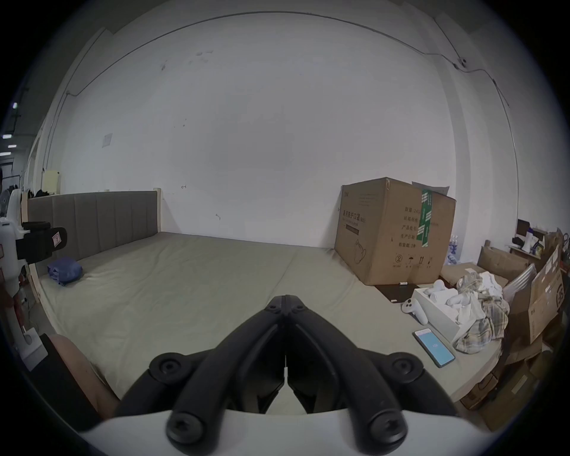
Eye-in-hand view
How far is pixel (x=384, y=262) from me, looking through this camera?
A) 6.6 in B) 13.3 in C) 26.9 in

C)

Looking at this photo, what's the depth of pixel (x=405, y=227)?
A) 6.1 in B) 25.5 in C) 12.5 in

B)

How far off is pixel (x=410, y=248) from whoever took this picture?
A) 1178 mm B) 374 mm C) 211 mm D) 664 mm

D)

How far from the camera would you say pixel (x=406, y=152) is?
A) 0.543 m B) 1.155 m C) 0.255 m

B)

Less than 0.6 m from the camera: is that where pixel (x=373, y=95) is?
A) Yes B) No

B)

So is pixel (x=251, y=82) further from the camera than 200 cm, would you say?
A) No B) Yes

A)

